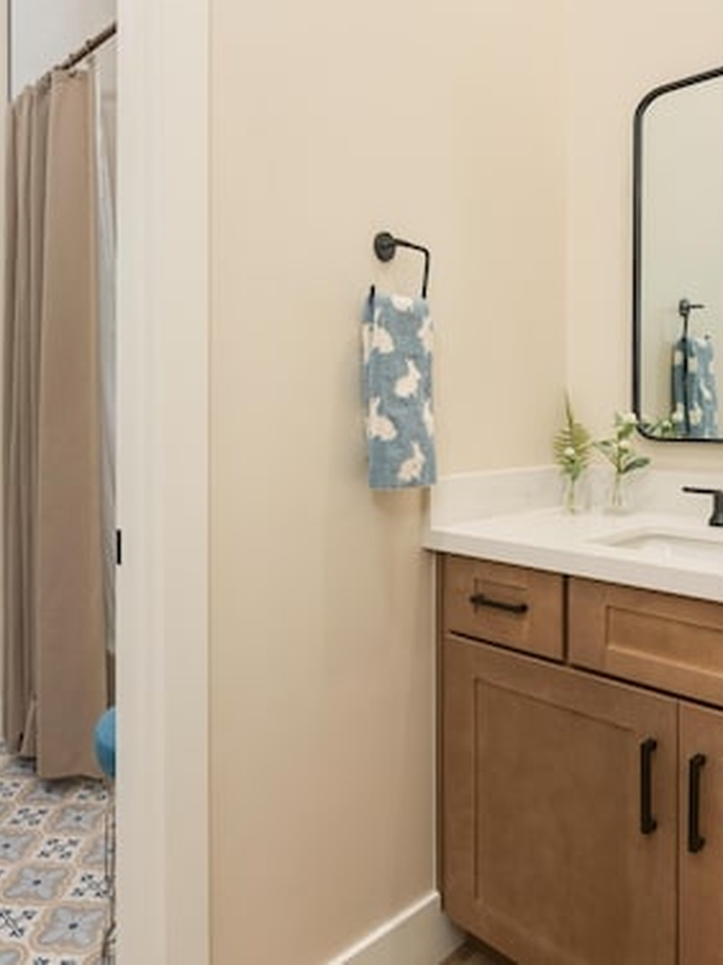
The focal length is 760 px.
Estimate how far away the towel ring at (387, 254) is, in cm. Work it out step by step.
Endpoints: (374, 235), (430, 281)
True span ≈ 13.9 cm
Span in pixels = √((430 - 374)² + (281 - 235)²) = 72 px
Depth = focal length · true span / span in pixels = 760 · 13.9 / 72 = 146.7 cm
